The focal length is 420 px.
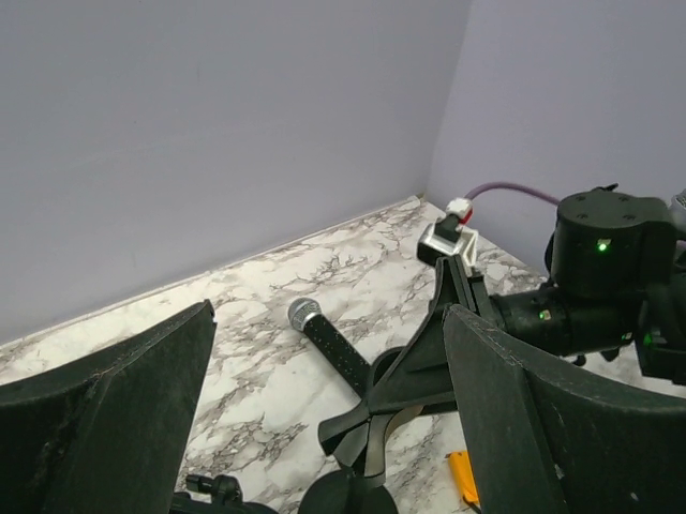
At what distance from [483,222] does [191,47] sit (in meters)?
0.668

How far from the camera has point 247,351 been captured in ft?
1.986

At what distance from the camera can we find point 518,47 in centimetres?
74.9

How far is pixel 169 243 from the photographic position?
66.0 cm

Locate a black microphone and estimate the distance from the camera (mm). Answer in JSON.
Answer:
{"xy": [336, 349], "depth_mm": 580}

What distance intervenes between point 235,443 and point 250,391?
7.4cm

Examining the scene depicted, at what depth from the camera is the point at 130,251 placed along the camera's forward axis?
62.4cm

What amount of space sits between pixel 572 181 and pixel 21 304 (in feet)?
2.938

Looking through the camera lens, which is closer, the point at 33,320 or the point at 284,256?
the point at 33,320

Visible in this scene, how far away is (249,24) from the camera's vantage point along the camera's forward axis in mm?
553

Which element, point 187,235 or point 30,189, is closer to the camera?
point 30,189

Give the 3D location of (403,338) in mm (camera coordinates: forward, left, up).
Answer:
(654, -90, -119)

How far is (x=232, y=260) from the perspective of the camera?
2.487 ft

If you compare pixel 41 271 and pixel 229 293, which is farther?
pixel 229 293

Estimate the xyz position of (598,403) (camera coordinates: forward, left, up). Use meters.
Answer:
(0.064, -0.039, -0.022)

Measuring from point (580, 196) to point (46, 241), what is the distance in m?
0.609

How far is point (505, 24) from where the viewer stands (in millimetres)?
752

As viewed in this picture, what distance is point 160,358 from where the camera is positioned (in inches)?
4.18
